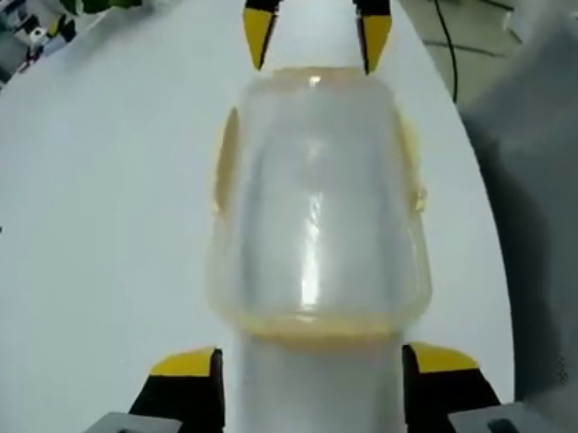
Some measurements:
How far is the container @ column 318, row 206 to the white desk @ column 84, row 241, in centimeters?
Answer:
22.9 centimeters.
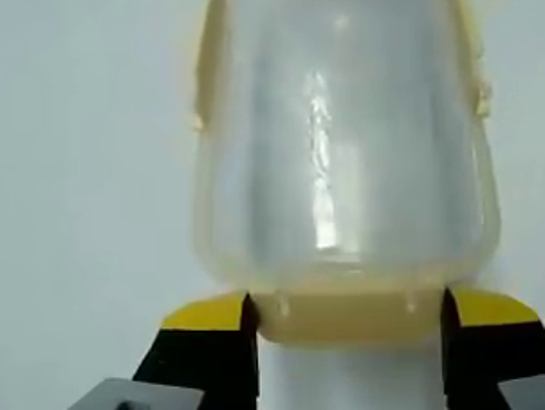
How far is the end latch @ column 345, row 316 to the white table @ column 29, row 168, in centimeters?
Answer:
26.7 centimeters.
